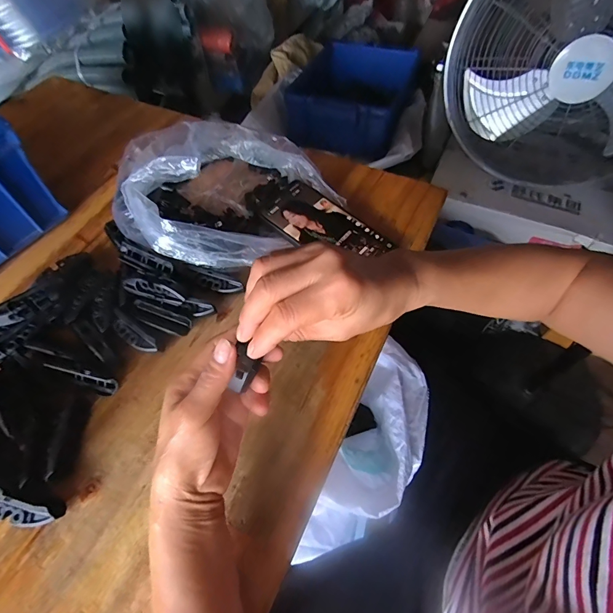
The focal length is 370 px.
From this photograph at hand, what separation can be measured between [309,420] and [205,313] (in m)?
0.153

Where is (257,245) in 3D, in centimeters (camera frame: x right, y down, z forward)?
(-5.4, -6.7, 41.1)

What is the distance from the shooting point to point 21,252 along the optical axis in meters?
0.461

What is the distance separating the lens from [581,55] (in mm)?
622

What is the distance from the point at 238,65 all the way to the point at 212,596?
1.326 meters

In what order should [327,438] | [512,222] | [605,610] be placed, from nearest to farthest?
[605,610] → [327,438] → [512,222]

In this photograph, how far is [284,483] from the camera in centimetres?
30.6

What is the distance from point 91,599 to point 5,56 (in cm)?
109.2

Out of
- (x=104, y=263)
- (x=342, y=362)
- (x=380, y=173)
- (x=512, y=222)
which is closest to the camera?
(x=342, y=362)

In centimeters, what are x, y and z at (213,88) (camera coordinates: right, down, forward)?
(-28.5, -66.9, 113.7)

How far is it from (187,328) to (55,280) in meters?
0.148

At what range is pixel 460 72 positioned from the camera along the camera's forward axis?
0.768m

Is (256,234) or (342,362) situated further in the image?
(256,234)

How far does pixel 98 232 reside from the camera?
0.472 metres

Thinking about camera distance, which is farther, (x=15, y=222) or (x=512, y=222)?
(x=512, y=222)

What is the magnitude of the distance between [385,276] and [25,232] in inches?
17.77

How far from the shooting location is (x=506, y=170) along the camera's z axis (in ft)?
2.872

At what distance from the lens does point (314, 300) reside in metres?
0.219

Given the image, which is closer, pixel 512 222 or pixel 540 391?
pixel 512 222

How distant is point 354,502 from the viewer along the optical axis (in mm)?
439

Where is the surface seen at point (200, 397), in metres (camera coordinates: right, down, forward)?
(-0.070, 0.061, 0.245)

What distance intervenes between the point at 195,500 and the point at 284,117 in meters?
0.931

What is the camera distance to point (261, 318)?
237 millimetres
